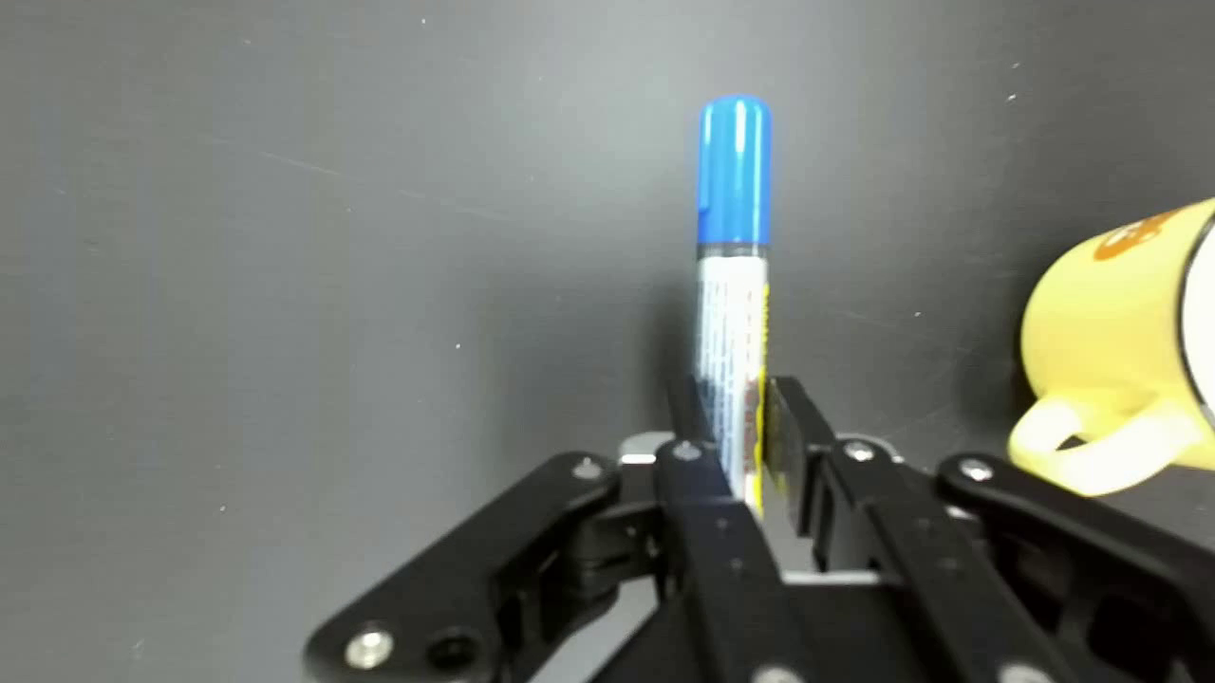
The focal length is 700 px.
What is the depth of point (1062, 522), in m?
0.105
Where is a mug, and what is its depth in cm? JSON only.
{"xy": [1120, 311], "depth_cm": 21.8}
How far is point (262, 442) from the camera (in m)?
0.274
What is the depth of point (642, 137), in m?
0.279
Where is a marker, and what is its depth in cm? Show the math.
Position in the image: (736, 117)
Edge pixels: (698, 302), (767, 303)
Apparent size = sqrt((767 - 698)**2 + (303 - 302)**2) = 69 px
Real size ~ 1.7 cm
Distance = focal length * real size / apparent size = 700 * 1.7 / 69 = 17.2 cm
